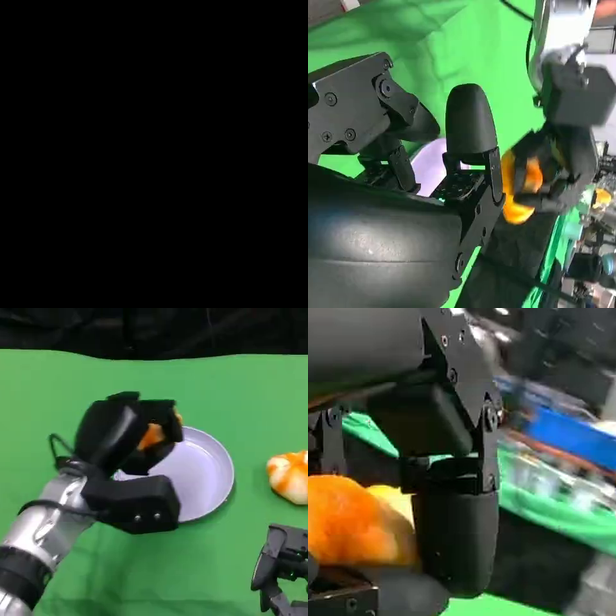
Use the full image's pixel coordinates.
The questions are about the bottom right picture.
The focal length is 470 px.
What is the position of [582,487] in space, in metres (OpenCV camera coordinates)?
(0.267, 0.058, 1.050)

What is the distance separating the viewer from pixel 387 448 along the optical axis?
0.876m

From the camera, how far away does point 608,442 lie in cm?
106.2

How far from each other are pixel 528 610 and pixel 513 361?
219.3 centimetres

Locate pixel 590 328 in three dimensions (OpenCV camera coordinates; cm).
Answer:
(63.0, -65.6, 237.3)

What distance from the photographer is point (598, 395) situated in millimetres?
2374

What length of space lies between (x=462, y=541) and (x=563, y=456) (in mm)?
953

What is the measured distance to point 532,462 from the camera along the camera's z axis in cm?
99.7

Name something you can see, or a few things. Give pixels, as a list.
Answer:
- bread (333, 532)

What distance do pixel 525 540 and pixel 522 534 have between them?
1.4 cm

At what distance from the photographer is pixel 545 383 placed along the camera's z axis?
252.2cm

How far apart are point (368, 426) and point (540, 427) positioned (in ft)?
1.447

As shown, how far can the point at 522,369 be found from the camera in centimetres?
259.4

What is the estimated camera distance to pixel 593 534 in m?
0.972

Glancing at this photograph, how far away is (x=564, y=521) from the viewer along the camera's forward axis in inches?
37.93
